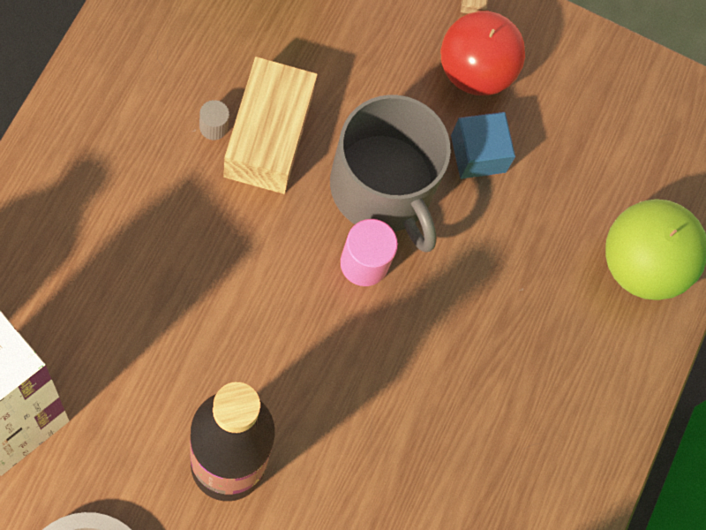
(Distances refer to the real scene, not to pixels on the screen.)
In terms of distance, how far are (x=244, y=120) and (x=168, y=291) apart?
0.155m

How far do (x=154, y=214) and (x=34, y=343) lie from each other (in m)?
0.146

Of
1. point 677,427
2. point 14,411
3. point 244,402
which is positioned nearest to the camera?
point 244,402

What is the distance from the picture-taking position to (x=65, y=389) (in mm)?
1148

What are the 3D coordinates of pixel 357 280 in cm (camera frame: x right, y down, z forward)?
(0.4, 1.3, 118.8)

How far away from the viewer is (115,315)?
1170mm

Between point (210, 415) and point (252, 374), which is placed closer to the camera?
point (210, 415)

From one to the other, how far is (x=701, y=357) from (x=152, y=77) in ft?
3.942

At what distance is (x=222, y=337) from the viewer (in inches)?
46.23

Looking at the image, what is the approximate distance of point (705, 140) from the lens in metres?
1.276

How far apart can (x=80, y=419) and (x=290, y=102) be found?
0.312 metres

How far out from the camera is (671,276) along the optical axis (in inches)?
45.76

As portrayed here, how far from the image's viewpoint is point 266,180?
3.932 feet

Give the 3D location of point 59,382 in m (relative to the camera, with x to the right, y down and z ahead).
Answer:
(-0.236, 0.095, 1.149)

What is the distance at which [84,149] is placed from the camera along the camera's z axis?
121.0 centimetres

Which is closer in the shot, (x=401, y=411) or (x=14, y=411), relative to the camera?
(x=14, y=411)

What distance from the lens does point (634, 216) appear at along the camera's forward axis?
3.856 ft
